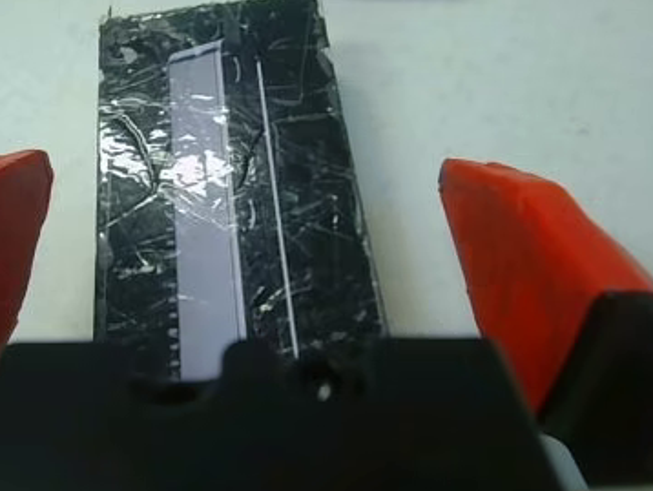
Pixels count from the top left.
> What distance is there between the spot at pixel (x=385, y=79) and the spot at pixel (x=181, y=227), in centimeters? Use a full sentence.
Measured in 3D, the distance from the spot at pixel (x=385, y=79) to the spot at pixel (x=181, y=227) is 7.4 cm.
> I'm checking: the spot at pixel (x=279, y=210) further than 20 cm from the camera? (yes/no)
no
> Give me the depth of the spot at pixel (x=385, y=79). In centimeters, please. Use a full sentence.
The spot at pixel (x=385, y=79) lies at roughly 15.0 cm from the camera.
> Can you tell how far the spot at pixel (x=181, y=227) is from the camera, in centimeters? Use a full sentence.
The distance from the camera to the spot at pixel (x=181, y=227) is 10.8 cm.
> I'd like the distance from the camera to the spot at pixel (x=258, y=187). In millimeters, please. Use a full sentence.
The distance from the camera to the spot at pixel (x=258, y=187) is 112 mm.
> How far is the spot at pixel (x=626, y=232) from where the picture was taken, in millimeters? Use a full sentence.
From where the picture was taken, the spot at pixel (x=626, y=232) is about 140 mm away.
